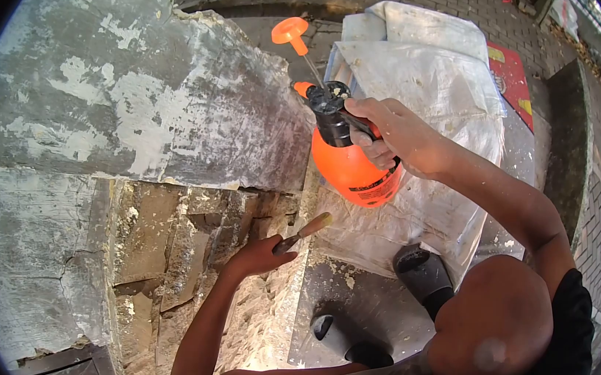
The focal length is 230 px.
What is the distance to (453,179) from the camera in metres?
0.213

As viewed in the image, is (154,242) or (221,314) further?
(221,314)

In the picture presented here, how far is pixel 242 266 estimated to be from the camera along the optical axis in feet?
1.183

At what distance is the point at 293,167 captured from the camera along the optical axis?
1.755 feet

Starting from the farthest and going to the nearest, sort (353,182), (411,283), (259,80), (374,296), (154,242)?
(374,296)
(411,283)
(353,182)
(259,80)
(154,242)

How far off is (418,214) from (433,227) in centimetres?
5.2

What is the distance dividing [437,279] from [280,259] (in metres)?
0.372

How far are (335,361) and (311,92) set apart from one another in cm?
68.9

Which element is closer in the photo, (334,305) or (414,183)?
(414,183)

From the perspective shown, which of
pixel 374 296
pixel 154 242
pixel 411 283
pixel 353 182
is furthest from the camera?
pixel 374 296

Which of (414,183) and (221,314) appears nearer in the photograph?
(221,314)

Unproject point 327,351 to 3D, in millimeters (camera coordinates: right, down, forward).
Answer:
(75, 483, 538)

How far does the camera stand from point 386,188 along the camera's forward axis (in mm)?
377

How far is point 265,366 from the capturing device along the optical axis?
1.242 m

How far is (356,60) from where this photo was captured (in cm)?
49.4

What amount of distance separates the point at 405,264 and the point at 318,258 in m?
0.229

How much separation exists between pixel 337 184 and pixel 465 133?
0.363 m

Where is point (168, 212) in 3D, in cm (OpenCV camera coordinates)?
(-17.5, 3.2, 26.3)

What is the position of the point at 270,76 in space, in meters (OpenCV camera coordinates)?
(-0.046, -0.167, 0.309)

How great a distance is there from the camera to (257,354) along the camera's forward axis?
4.090ft

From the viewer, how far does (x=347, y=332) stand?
53.6cm

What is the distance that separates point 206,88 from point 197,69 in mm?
27

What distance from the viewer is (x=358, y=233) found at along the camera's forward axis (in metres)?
0.559
